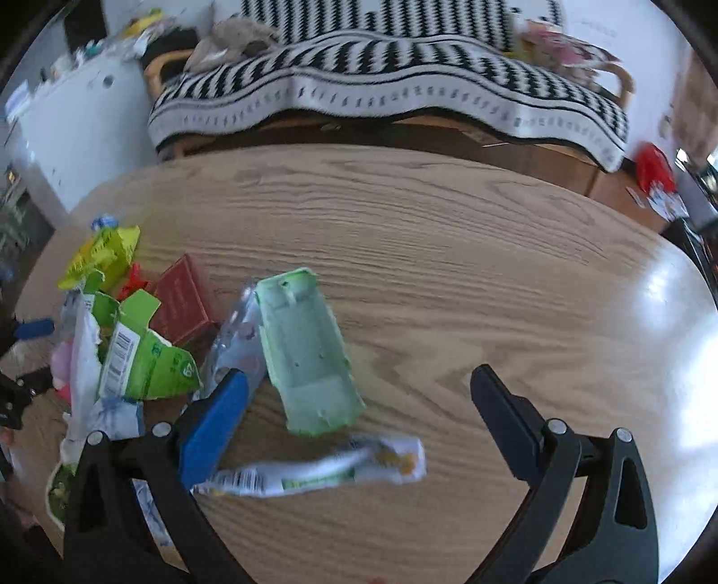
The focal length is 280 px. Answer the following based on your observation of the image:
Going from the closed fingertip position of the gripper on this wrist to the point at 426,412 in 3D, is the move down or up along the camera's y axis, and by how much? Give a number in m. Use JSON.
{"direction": "down", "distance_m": 0.021}

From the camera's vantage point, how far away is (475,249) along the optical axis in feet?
0.575

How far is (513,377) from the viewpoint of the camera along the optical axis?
0.129m

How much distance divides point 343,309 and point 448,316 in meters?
0.060

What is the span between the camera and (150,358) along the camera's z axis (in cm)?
9.3

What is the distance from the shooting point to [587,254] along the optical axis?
0.168 metres

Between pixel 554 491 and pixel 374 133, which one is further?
pixel 374 133

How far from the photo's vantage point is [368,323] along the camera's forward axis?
0.152 meters

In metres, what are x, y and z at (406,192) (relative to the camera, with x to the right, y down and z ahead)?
(0.037, -0.082, 0.209)

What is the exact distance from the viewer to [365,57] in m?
0.517

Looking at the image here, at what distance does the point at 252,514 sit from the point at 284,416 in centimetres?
5.9

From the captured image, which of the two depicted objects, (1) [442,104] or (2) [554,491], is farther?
(1) [442,104]

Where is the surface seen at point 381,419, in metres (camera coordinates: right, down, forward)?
(0.010, 0.060, 0.124)

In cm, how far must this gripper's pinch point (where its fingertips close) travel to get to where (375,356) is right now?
1.5

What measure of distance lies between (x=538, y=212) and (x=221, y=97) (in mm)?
855

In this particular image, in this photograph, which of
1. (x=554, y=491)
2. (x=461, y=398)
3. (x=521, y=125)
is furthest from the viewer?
(x=521, y=125)

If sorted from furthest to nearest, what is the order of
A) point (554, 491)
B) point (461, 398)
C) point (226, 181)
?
point (226, 181), point (461, 398), point (554, 491)

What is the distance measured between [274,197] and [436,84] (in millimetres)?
606

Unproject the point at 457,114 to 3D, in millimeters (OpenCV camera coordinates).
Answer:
(256, -476, 583)

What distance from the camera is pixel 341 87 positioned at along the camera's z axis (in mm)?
564

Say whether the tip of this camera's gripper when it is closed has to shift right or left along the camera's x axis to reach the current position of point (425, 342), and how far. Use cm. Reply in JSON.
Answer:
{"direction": "right", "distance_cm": 3.4}

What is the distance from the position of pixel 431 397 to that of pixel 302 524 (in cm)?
9.2

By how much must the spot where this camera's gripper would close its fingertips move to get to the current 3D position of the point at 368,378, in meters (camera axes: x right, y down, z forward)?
(0.003, 0.006, 0.007)

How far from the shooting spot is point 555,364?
5.08 inches

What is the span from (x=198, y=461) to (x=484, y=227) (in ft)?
0.697

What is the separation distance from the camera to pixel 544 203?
199 millimetres
